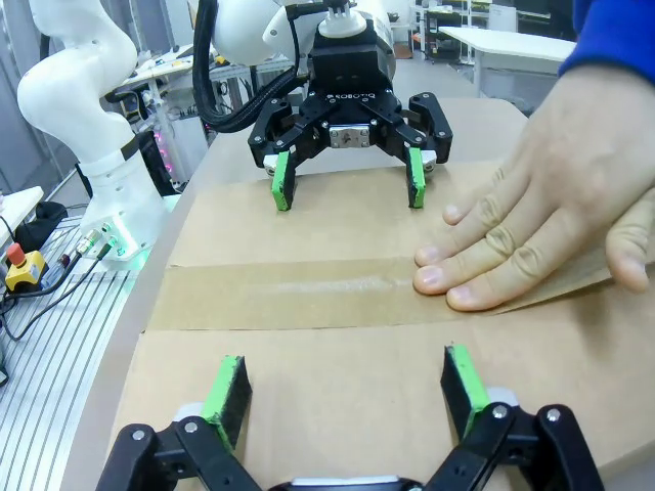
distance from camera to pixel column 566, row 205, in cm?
14 cm
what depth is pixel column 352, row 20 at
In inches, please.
9 in
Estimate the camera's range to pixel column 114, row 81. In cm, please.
49 cm
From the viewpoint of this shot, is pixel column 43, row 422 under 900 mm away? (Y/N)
Y
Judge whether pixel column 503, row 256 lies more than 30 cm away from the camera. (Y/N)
N
